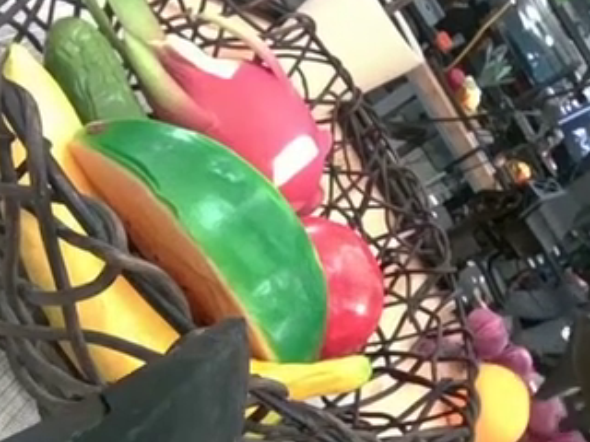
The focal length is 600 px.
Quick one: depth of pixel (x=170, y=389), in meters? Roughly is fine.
~0.08 meters.
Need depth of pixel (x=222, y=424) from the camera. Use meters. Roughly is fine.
~0.09 meters.
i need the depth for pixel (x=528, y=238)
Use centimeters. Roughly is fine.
~68 centimeters.
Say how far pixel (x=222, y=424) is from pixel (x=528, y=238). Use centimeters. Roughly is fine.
~66 centimeters.
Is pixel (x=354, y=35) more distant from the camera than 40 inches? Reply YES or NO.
NO.
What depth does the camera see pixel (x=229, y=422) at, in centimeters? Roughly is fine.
~9 centimeters.
